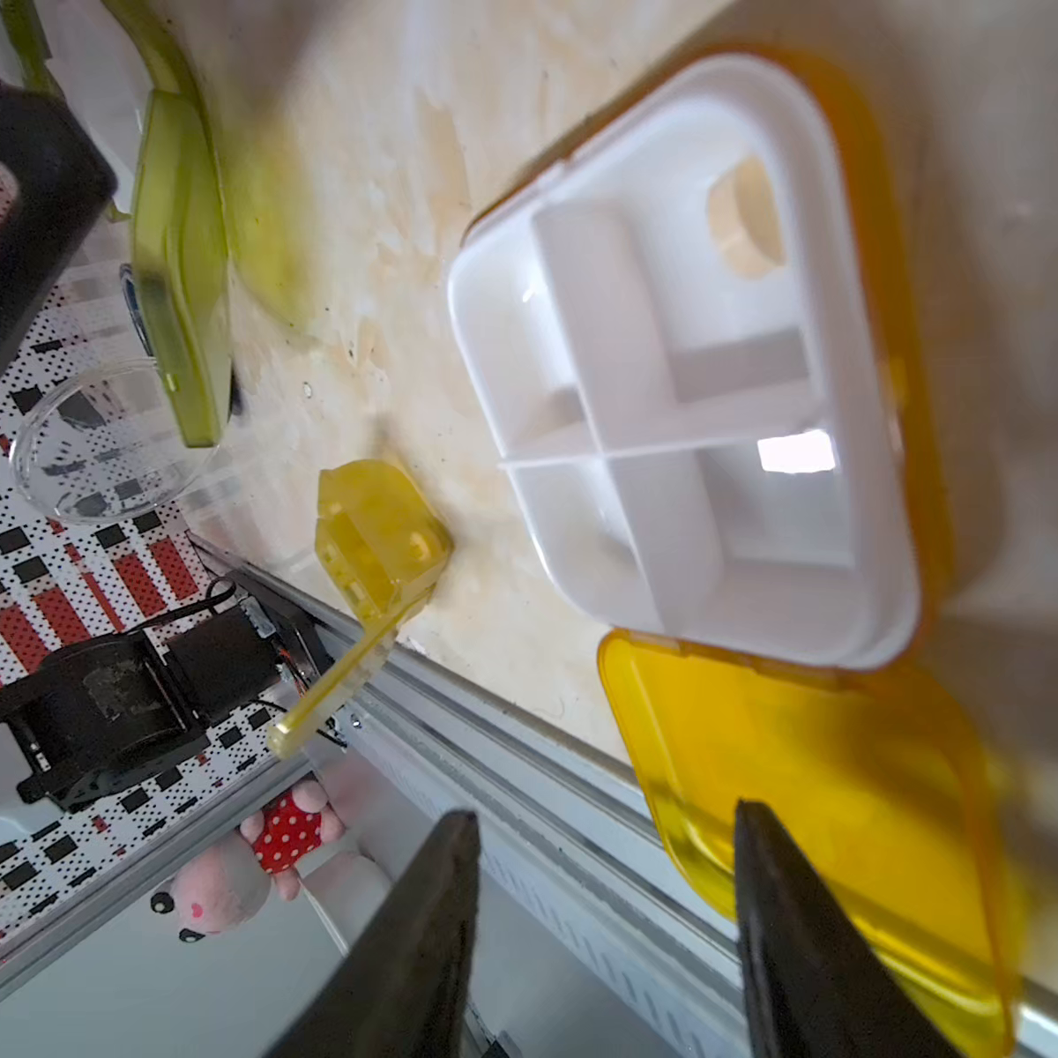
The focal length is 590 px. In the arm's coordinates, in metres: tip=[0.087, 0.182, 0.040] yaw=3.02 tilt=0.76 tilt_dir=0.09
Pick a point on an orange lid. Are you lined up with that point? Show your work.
Orange lid: at (826, 798)
Going straight down, the gripper lands at: (722, 719)
Error right in the image ~ 0.021 m
Error up in the image ~ -0.002 m
Image right, in the arm's axes = (cos(yaw), sin(yaw)) = (cos(3.02), sin(3.02)) = (-0.993, 0.121)
Image up, in the arm's axes = (-sin(yaw), cos(yaw)) = (-0.121, -0.993)
Move = error right * image right + error up * image up = 0.021 * (-0.993, 0.121) + (-0.002) * (-0.121, -0.993) = (-0.021, 0.005) m
Target = tip + move = (0.087, 0.182) + (-0.021, 0.005) = (0.066, 0.187) m
Length of the move = sqrt((-0.021)**2 + 0.005**2) = 0.022 m
Lined up (within 0.02 m)? 0.022 >= 0.02, so no
